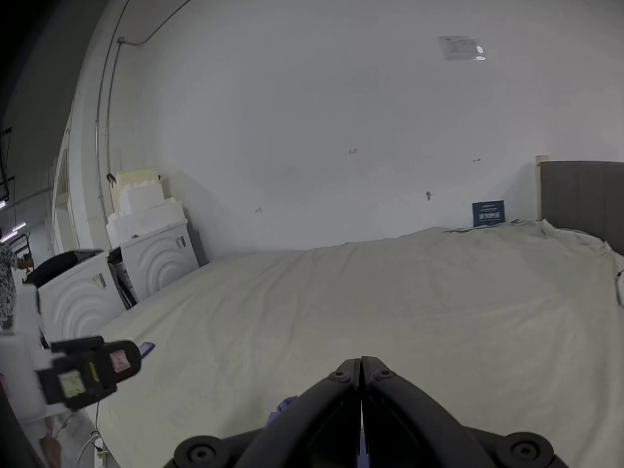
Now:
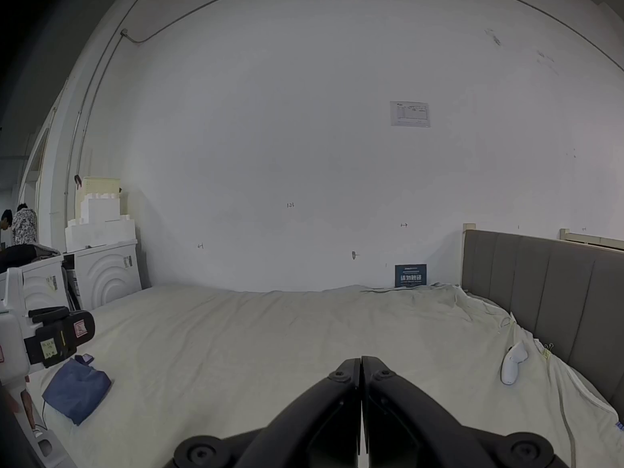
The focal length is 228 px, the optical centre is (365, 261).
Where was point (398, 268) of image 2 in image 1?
[475, 206]
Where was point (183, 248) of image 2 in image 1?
[239, 217]
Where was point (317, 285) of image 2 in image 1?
[392, 232]
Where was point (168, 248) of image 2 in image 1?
[221, 221]
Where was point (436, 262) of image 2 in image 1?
[512, 198]
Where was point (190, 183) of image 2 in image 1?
[235, 150]
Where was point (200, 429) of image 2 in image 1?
hidden
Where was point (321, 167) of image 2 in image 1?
[380, 108]
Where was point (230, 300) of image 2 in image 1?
[301, 258]
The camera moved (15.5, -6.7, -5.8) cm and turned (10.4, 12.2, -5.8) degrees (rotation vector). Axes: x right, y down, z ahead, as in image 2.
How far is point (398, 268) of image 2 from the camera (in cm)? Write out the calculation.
Match in image 1: (475, 206)
Lens distortion: too large to triangulate
Depth ≈ 123.6 cm
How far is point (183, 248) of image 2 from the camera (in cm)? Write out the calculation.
Match in image 1: (239, 217)
Lens distortion: too large to triangulate
Depth ≈ 120.4 cm
